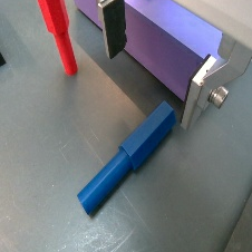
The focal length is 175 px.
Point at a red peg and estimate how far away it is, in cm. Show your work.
Location: (54, 24)
Edges: (46, 25), (68, 18)
Apparent size = √((68 - 46)² + (25 - 18)²) = 23 px
Actual size ≈ 2.2 cm
Depth = focal length · actual size / apparent size = 175 · 2.2 / 23 = 16.7 cm
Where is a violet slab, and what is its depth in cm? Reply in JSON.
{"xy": [167, 41], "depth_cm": 16.8}
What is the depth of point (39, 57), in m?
0.224
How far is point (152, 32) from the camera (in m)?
0.178
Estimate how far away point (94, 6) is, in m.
0.237
